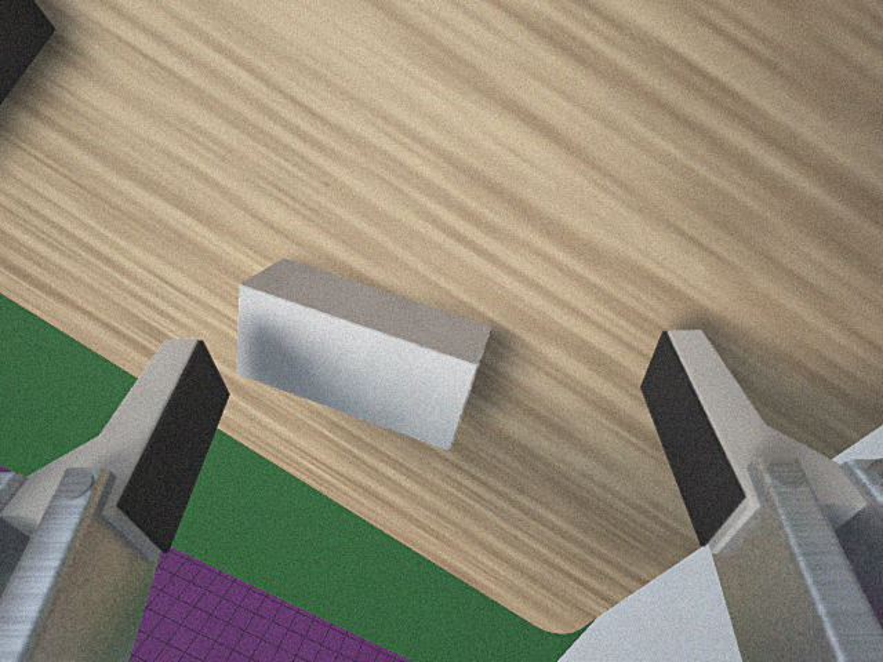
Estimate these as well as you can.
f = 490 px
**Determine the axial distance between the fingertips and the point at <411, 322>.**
1.2 cm

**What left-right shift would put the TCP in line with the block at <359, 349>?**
1.6 cm to the left

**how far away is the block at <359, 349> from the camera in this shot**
10.8 cm

